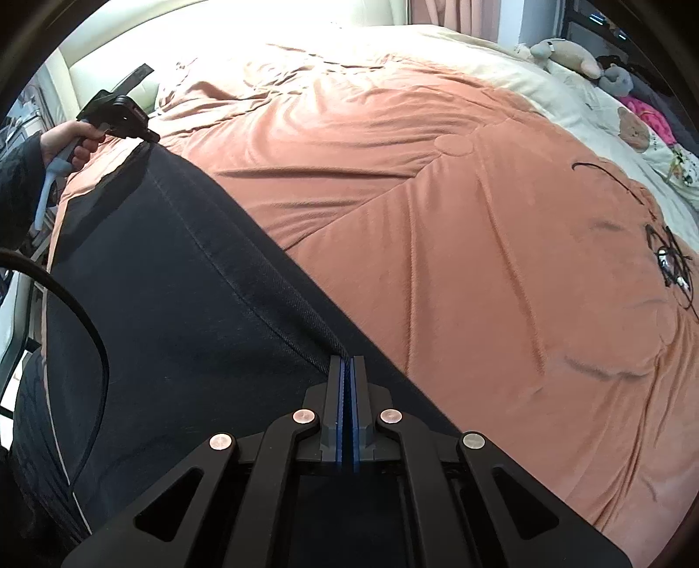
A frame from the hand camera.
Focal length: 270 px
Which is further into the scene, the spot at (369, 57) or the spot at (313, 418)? the spot at (369, 57)
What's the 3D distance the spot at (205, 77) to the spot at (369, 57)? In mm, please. 471 mm
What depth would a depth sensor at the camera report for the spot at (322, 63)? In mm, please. 535 mm
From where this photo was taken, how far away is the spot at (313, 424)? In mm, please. 78 mm
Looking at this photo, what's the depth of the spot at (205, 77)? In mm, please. 464 mm
